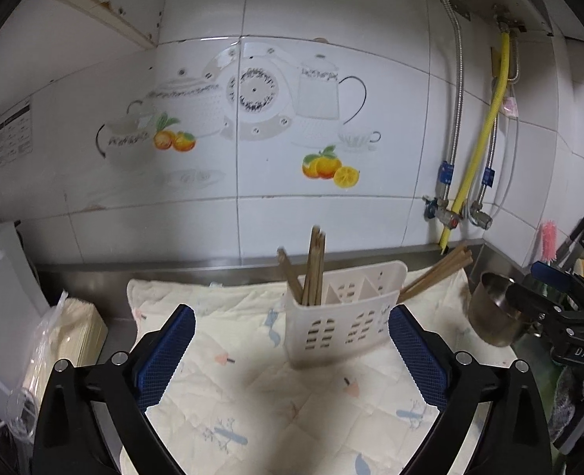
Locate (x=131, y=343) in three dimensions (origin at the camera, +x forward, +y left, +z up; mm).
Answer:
(343, 298, -195)

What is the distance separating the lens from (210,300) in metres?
0.374

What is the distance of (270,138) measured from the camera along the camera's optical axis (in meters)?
0.330

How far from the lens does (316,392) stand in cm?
30.1

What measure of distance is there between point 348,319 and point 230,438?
22.9cm

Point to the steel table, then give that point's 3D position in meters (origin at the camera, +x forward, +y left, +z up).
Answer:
[152, 269], at (0.360, 0.237, -0.054)

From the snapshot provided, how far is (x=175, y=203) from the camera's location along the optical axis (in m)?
0.343

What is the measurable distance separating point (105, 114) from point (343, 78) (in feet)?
1.204

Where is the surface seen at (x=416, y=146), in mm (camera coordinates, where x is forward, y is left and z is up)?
(379, -228, 167)

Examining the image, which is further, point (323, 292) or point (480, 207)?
point (480, 207)

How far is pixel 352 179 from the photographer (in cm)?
38.8

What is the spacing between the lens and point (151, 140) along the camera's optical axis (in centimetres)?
28.9

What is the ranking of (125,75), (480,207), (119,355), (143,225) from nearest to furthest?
(119,355)
(125,75)
(143,225)
(480,207)

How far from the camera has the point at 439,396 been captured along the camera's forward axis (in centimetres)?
5.7

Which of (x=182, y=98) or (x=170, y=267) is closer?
(x=182, y=98)

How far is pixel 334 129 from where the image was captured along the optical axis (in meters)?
0.341

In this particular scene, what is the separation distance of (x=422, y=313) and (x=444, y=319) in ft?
0.184

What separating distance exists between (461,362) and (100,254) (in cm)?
50.6
